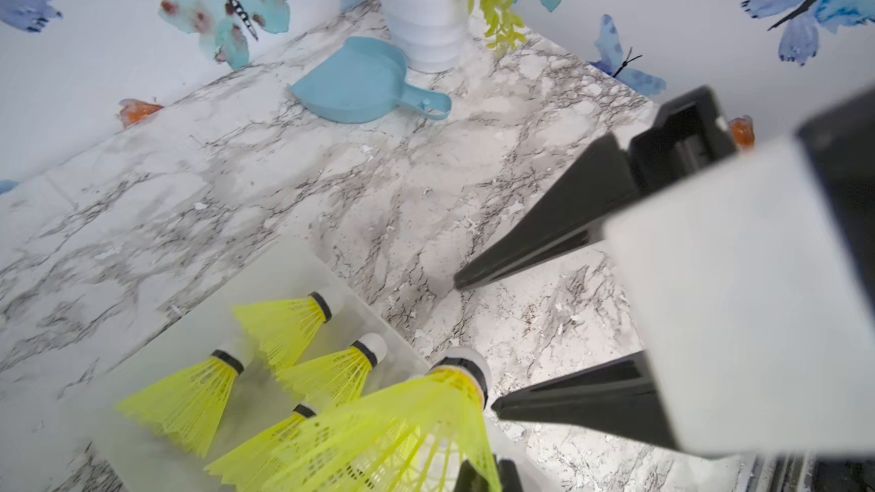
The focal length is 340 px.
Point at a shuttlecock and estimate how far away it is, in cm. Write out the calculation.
Position in the image: (283, 324)
Endpoints: (256, 341), (334, 290)
Apparent size = √((334 − 256)² + (341 − 290)²) = 93 px
Real size ≈ 7.8 cm
Depth = focal length × real size ÷ apparent size = 340 × 7.8 ÷ 93 = 28.5 cm
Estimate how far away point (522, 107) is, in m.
0.461
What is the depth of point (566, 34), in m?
0.571
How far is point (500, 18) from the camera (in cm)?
38.1
